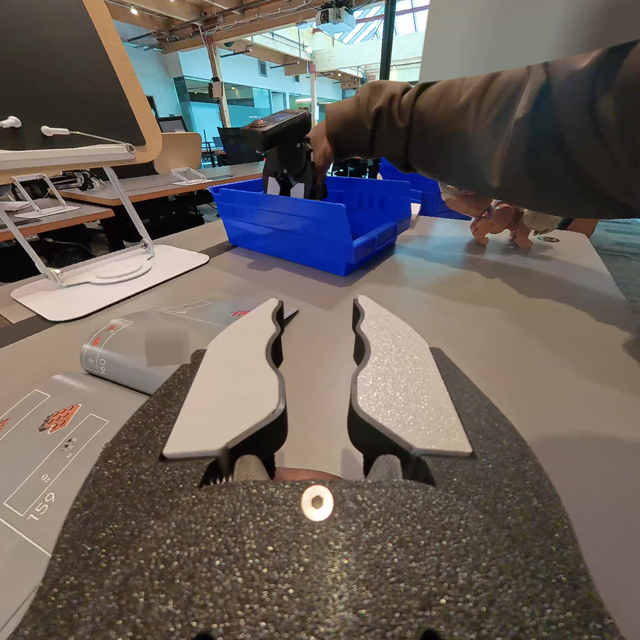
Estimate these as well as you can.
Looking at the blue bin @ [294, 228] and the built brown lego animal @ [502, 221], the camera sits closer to the blue bin.
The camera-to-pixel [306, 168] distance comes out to 0.414 metres.
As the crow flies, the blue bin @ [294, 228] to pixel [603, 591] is 0.415 metres.
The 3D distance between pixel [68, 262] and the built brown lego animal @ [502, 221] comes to 2.399 metres.
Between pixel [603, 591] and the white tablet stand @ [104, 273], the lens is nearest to pixel [603, 591].
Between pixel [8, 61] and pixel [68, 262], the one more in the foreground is pixel [8, 61].
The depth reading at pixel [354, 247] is 0.356 metres.
